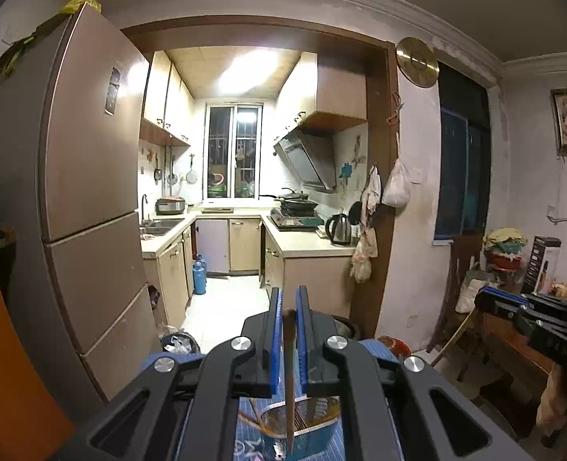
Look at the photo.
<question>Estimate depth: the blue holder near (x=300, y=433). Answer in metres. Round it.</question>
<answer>0.30 metres</answer>
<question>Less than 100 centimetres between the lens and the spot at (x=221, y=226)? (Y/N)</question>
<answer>N</answer>
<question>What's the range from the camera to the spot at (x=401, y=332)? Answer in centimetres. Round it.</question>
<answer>151 centimetres</answer>
